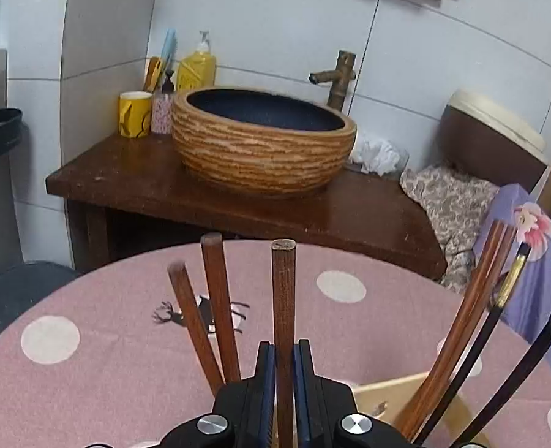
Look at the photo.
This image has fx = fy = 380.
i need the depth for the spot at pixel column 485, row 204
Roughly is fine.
Roughly 0.72 meters.
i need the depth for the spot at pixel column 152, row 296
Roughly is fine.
Roughly 0.43 meters.
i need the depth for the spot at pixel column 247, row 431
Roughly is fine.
Roughly 0.08 meters.
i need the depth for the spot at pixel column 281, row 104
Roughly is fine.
Roughly 0.89 meters.
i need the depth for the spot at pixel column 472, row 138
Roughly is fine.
Roughly 0.76 meters.
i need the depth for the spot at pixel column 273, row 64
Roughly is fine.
Roughly 0.94 meters.
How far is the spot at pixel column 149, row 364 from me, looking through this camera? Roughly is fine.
Estimated at 0.34 meters.
